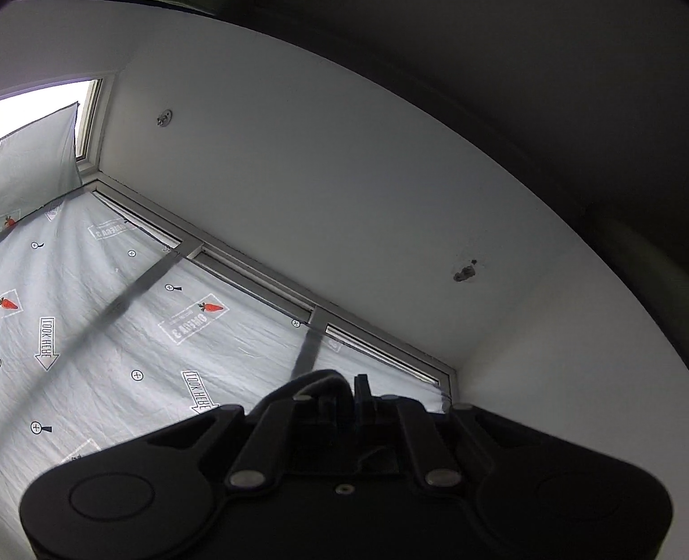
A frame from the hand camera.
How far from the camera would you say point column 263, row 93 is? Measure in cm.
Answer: 82.3 cm or so.
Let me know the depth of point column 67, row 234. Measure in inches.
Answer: 29.5 in, roughly.
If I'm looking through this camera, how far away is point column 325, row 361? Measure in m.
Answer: Point column 325, row 361 sits about 0.917 m away.
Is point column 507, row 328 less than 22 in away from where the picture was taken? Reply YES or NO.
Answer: NO
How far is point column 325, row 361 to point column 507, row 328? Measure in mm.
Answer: Just about 633 mm.
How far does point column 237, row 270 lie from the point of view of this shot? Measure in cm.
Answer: Maybe 102.3 cm.
